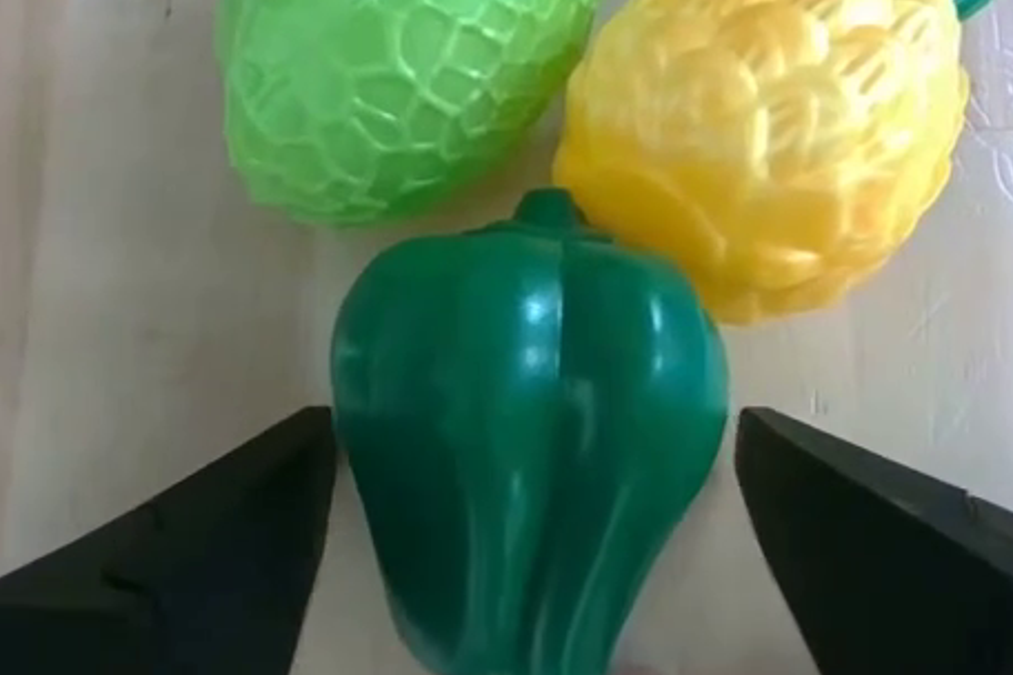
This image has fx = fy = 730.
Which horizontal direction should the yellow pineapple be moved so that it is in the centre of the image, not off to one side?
left
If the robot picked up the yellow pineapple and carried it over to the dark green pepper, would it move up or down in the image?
down
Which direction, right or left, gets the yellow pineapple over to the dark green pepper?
left
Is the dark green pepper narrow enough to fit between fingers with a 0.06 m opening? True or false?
true
